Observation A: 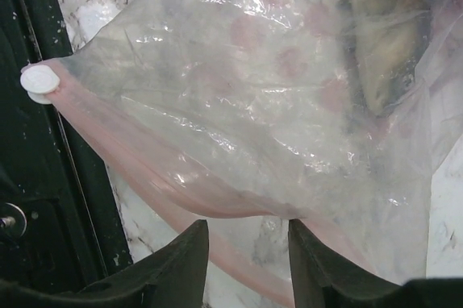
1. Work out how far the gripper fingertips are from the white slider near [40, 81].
4 in
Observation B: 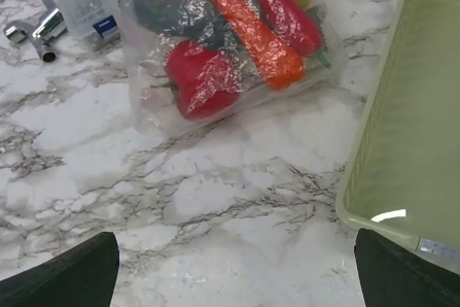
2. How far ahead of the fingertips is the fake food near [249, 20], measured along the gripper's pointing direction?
10 in
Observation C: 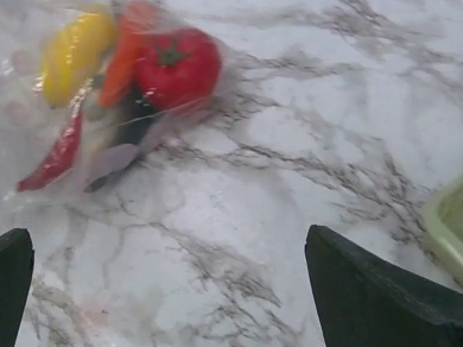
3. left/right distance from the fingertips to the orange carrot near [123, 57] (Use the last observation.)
left: 2 in
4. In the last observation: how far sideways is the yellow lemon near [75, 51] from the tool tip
left: 3 in
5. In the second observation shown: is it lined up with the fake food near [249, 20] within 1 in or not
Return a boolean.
false
